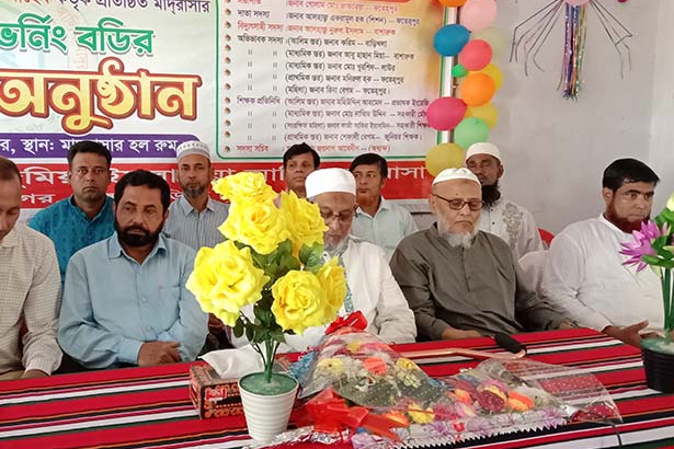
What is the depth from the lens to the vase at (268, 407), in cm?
138.0
